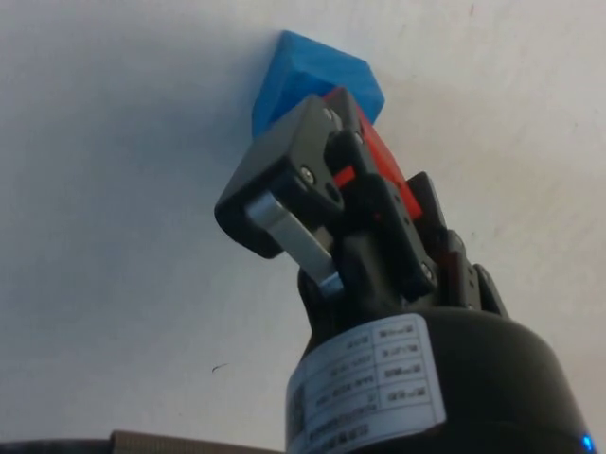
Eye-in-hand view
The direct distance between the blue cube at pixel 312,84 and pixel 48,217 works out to 7.7 inches.
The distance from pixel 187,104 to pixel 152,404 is 10.8 inches.
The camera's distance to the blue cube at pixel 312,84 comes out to 10.6 inches.
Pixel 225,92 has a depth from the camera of 12.5 inches.
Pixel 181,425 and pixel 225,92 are 12.3 inches apart.
